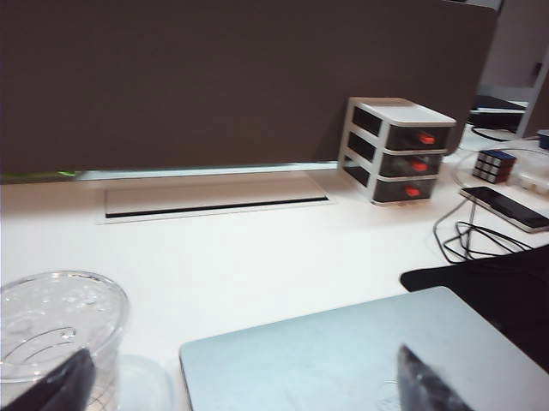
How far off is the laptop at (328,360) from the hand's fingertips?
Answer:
Around 28.5 cm, I'd say.
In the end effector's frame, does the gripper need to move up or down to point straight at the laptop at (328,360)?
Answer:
Go down.
